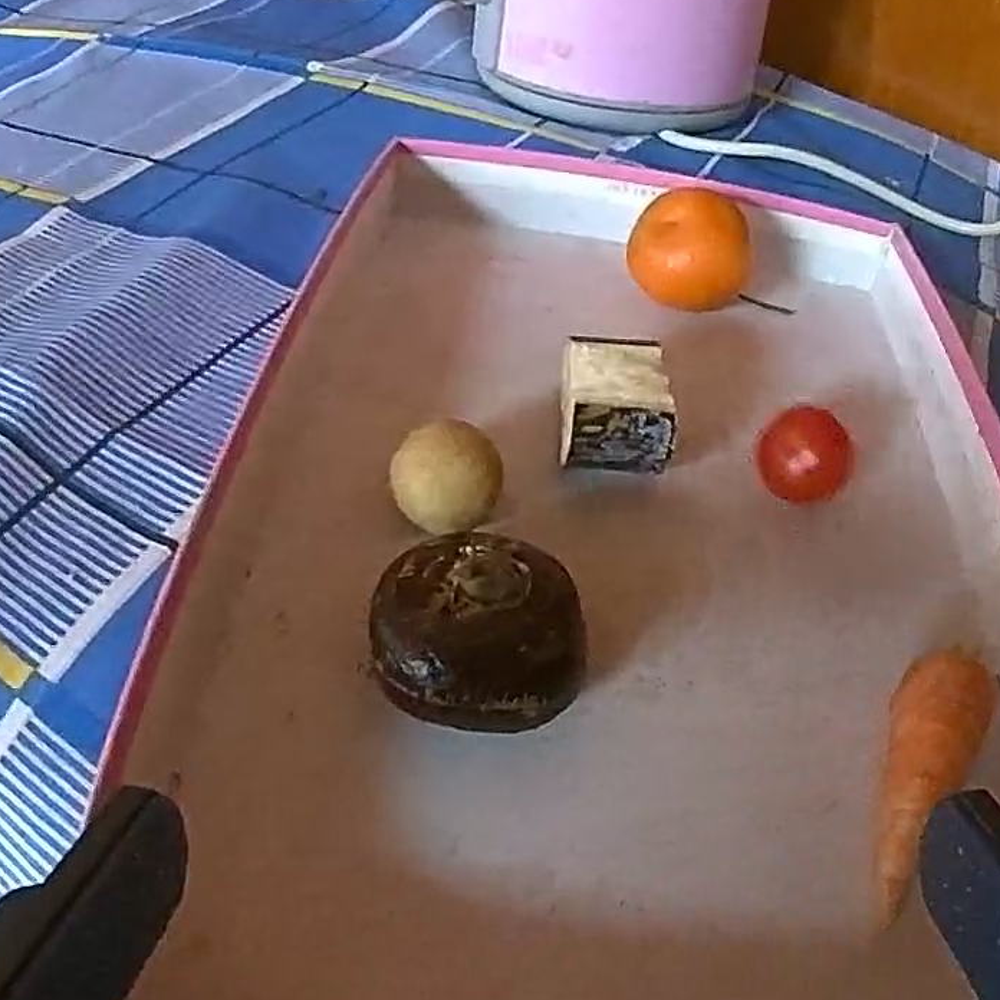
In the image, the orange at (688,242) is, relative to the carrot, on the left.
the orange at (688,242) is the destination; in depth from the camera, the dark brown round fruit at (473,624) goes farther
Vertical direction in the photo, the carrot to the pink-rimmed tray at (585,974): down.
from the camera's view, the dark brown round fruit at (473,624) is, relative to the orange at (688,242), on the left.
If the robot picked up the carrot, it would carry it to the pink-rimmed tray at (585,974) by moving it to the left in the frame.
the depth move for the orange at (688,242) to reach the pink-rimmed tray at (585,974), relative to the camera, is closer
